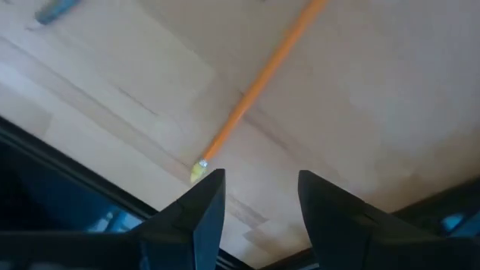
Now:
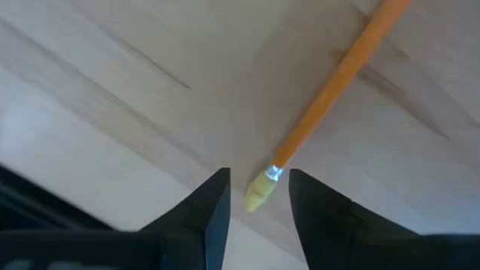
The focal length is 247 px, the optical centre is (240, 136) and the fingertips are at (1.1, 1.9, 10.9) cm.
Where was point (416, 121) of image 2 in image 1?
[274, 142]
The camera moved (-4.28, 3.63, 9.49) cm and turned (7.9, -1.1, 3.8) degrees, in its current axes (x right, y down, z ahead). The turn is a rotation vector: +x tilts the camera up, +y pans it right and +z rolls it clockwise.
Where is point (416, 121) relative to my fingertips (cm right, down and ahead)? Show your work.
In image 1: (274, 142)
Lens distortion: small
With the camera's turn undone = (274, 142) rotated by (-7.9, 1.1, -3.8) degrees = (281, 174)
Disparity in x = 281 − 416 = -135 px
Pixels from centre = 281 − 240 = 41 px
Depth = (focal length × move right − pixels from centre × move ahead) ÷ disparity = (247 × (-4.28) − 41 × 9.49) ÷ (-135) = (-1057.16 − 389.09) ÷ (-135) = -1446.25 ÷ (-135) = 10.7 cm
Right of the camera = (x − centre x) × depth ÷ focal length = (416 − 240) × 10.7 ÷ 247 = 7.6 cm
Down from the camera = (y − centre y) × depth ÷ focal length = (121 − 136) × 10.7 ÷ 247 = -0.6 cm
Offset = (right, down, depth) − fingertips = (7.6, -0.6, 10.7) − (1.1, 1.9, 10.9) = (6.5, -2.5, -0.2) cm
Between the fingers? no
